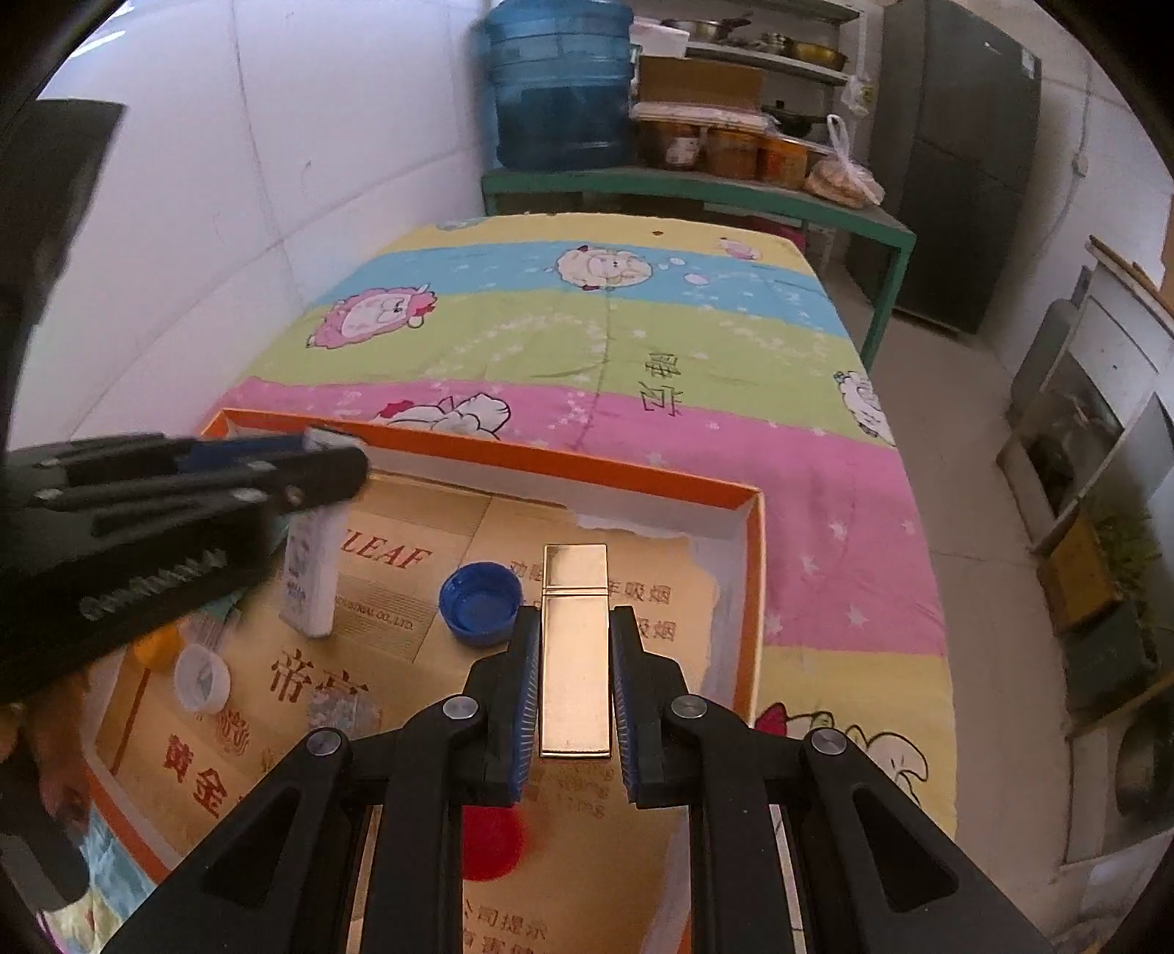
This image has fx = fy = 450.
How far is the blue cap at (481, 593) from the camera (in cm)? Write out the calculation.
True span: about 3.2 cm
Opposite edges: (465, 645), (492, 562)
Apparent span = sqrt((492 - 465)^2 + (645 - 562)^2) = 87 px
Distance from the camera = focal length * true span / apparent span = 450 * 3.2 / 87 = 16.6 cm
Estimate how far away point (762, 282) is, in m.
0.353
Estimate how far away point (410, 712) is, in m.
0.138
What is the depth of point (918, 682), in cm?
14.0
